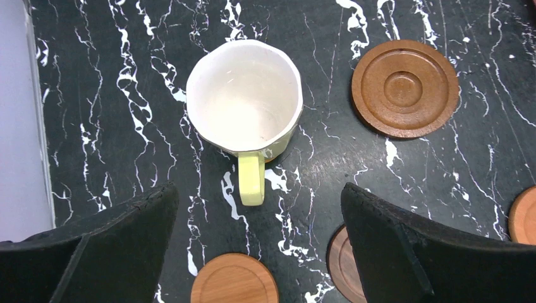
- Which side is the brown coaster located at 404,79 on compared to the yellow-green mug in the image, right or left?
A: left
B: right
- B
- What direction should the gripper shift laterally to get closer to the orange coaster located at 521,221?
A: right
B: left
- A
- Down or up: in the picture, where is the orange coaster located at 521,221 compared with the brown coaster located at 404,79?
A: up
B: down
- B
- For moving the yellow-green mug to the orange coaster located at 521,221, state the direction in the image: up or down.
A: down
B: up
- A
